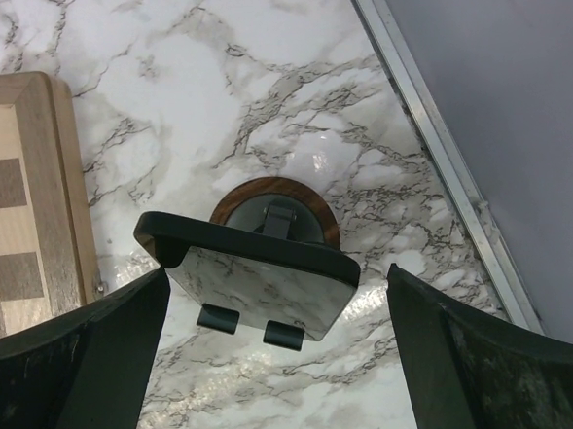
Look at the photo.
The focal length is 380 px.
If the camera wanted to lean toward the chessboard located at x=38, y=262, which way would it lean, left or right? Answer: Left.
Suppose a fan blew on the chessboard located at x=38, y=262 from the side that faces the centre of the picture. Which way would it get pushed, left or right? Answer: Left.
